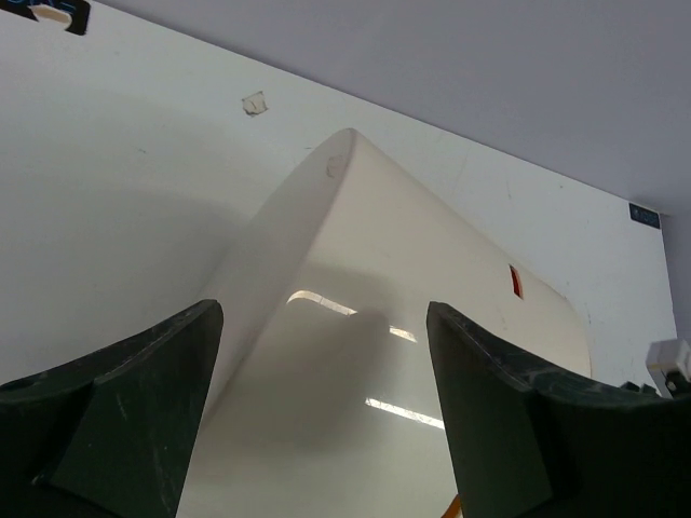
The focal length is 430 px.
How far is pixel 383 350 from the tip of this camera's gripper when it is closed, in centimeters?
2.7

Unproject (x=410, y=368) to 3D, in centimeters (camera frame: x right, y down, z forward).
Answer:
(2.7, 3.9, 15.8)

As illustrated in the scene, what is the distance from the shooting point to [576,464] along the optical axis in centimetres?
5.8

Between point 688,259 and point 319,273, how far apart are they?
98.4cm

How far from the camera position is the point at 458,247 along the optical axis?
196mm

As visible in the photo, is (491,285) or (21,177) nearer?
(491,285)

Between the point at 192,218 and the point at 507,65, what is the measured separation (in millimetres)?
356

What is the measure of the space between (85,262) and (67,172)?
0.075 m

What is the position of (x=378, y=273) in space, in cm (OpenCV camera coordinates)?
(1.5, 0.4, 15.9)

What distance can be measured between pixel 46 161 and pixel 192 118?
0.416ft

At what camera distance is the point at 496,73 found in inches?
17.88

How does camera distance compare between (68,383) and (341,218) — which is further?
(341,218)

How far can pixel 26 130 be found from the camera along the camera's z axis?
0.328 m

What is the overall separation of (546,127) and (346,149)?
0.466 m

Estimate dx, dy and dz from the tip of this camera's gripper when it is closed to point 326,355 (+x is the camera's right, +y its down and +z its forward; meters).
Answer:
(0.002, 0.015, -0.005)

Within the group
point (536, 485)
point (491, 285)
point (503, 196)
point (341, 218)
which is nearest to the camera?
point (536, 485)

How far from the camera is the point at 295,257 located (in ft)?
0.513

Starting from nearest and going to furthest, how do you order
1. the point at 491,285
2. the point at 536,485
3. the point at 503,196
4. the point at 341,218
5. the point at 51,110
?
the point at 536,485 < the point at 341,218 < the point at 491,285 < the point at 51,110 < the point at 503,196

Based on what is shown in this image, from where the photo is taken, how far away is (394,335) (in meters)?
0.156

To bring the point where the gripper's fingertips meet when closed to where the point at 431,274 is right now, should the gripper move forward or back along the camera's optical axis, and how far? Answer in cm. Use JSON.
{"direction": "forward", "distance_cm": 2.6}

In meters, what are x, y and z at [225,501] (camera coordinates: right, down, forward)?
(-0.038, 0.081, 0.143)

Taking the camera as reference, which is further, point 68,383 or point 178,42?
point 178,42

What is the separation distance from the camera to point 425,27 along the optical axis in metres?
0.394

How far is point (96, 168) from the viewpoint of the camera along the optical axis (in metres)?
0.347

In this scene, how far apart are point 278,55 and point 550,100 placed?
319mm

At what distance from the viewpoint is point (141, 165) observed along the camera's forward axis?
14.40 inches

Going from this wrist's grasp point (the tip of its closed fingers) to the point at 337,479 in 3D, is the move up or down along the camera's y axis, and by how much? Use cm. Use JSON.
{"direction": "down", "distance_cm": 6.0}
